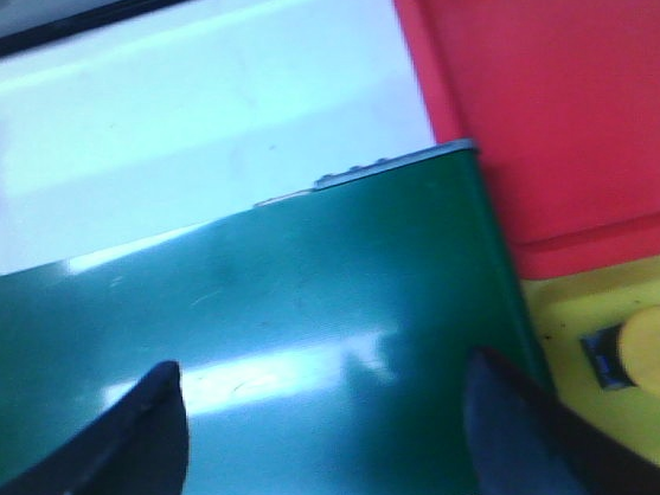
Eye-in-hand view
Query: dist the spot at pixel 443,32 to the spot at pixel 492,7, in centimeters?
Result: Roughly 3.2 cm in a straight line.
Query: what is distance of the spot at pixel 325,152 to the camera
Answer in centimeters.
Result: 35.7 cm from the camera.
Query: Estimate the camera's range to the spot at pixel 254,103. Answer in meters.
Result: Looks like 0.370 m.
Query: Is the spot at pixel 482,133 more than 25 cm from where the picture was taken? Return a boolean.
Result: True
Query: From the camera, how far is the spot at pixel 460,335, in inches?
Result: The spot at pixel 460,335 sits about 10.3 in away.
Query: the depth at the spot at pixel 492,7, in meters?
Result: The depth is 0.353 m.
